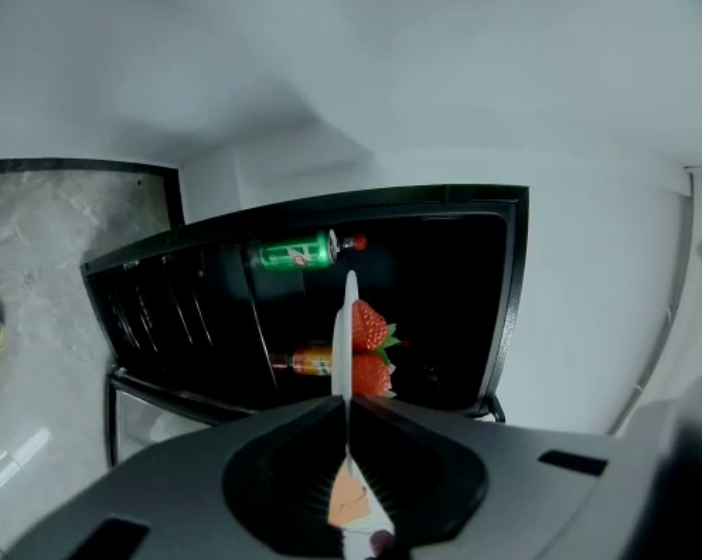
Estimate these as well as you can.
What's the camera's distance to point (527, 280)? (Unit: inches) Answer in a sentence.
I'd estimate 24.2 in.
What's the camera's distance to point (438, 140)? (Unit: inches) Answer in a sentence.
I'd estimate 21.3 in.
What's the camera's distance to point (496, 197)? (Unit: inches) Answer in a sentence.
I'd estimate 8.3 in.
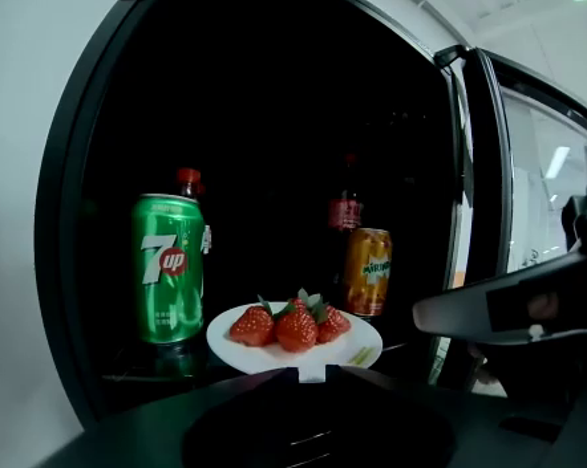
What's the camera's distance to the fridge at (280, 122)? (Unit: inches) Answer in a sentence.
I'd estimate 11.5 in.
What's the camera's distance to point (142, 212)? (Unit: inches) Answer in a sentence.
I'd estimate 4.9 in.
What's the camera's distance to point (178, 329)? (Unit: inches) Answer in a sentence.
I'd estimate 5.1 in.
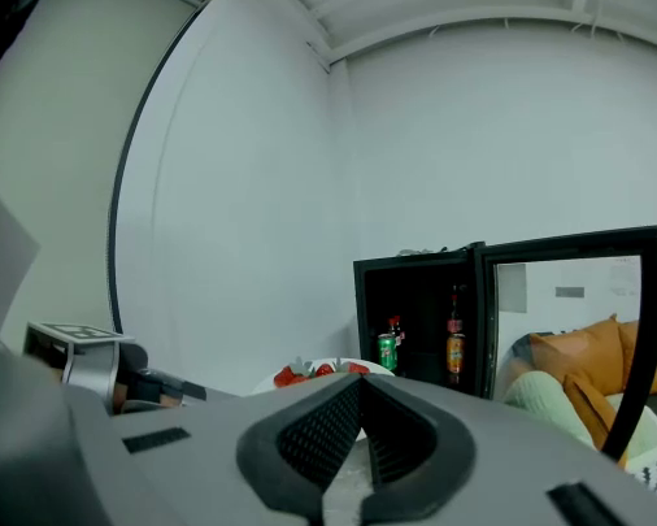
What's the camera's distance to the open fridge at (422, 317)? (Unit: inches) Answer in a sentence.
I'd estimate 26.0 in.
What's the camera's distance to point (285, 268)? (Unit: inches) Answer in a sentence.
I'd estimate 31.5 in.
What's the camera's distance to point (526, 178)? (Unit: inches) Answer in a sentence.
I'd estimate 22.5 in.
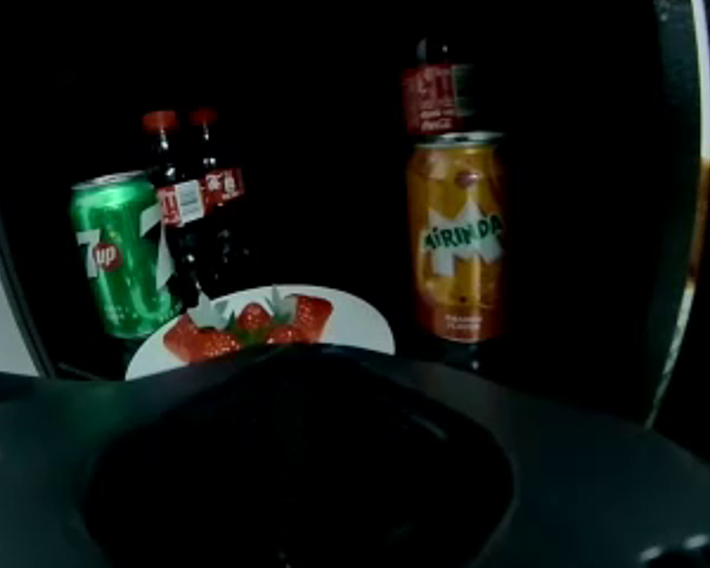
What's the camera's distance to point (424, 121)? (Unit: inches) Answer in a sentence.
I'd estimate 8.4 in.
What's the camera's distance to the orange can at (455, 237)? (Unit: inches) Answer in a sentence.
I'd estimate 6.9 in.
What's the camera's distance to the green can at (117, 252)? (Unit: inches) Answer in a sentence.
I'd estimate 7.9 in.
